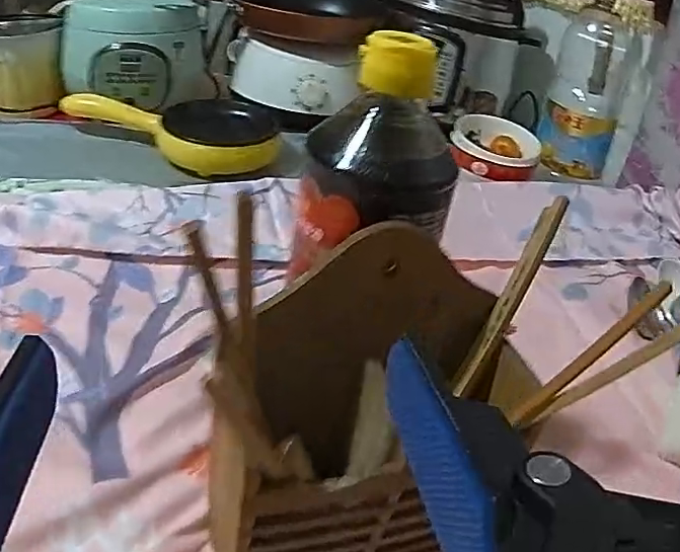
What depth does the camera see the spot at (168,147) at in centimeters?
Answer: Roughly 69.5 cm
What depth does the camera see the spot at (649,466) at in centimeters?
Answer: Roughly 40.9 cm
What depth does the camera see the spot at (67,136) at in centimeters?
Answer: Roughly 74.2 cm
